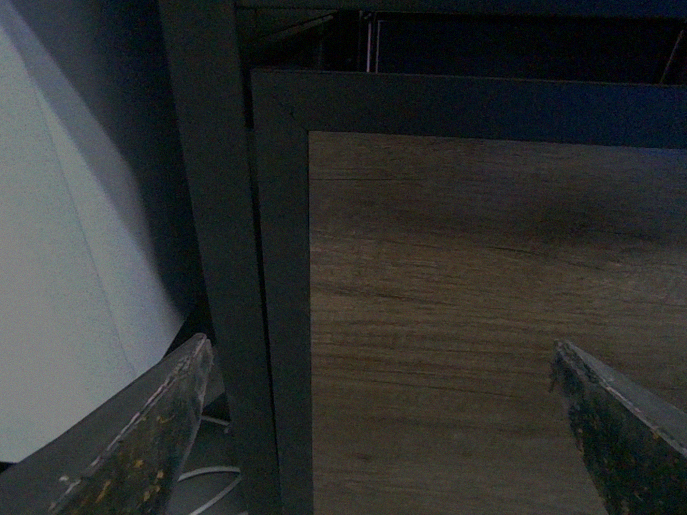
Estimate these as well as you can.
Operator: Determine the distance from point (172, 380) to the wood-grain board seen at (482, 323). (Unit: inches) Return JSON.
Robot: {"result_in": 10}
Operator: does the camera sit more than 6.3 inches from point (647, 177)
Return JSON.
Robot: {"result": true}
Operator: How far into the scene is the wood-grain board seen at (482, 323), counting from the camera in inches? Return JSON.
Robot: {"result_in": 11}
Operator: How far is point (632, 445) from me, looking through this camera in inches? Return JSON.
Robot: {"result_in": 3}
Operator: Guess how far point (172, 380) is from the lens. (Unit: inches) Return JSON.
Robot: {"result_in": 3}
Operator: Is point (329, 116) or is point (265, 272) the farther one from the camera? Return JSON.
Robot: {"result": "point (265, 272)"}
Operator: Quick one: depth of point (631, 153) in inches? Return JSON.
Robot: {"result_in": 9}
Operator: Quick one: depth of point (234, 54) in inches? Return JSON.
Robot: {"result_in": 8}
